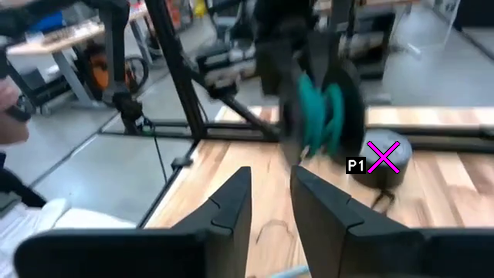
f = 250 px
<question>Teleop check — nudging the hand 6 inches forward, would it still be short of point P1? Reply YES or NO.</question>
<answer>YES</answer>
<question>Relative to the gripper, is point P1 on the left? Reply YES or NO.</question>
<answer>NO</answer>
